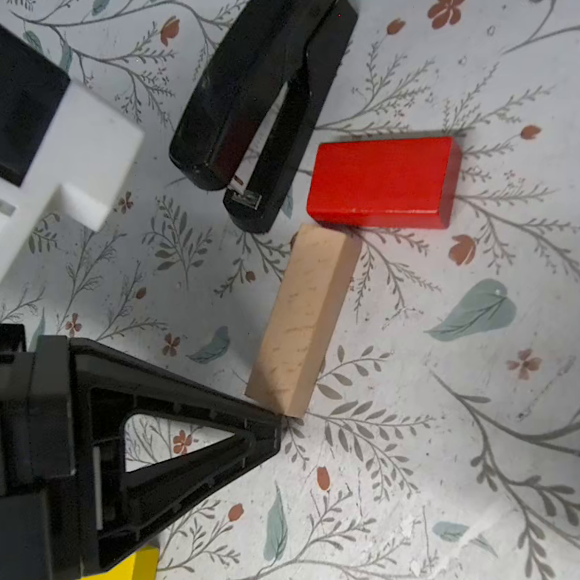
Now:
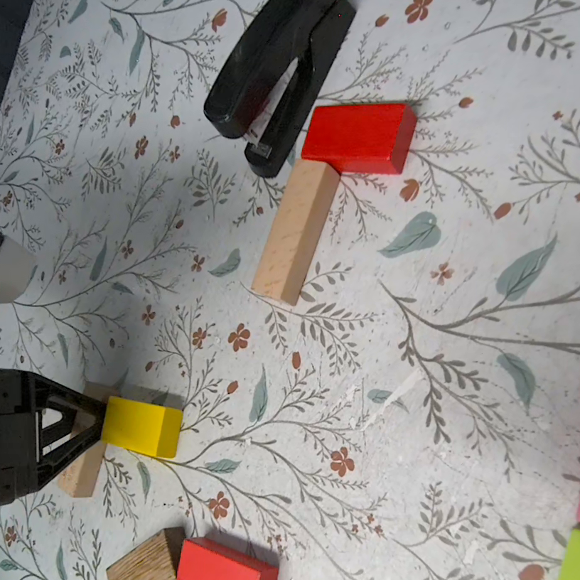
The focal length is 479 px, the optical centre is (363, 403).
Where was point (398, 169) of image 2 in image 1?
[443, 222]
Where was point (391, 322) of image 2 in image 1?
[456, 429]
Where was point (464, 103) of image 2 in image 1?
[528, 133]
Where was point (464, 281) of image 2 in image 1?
[559, 375]
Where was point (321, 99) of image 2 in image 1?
[322, 129]
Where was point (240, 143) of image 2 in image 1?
[218, 191]
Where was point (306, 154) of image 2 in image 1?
[314, 207]
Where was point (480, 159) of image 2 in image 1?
[562, 208]
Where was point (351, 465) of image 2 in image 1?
out of view
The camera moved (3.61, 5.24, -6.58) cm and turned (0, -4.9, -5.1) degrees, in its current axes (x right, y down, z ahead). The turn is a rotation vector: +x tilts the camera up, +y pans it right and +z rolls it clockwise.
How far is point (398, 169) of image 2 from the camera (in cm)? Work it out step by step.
Match in image 1: (443, 222)
Lens distortion: small, but non-square pixels can throw off triangulation
Estimated depth ≈ 25.3 cm
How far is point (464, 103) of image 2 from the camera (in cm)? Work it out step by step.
Match in image 1: (528, 133)
Lens distortion: small, but non-square pixels can throw off triangulation
Estimated depth ≈ 24.4 cm
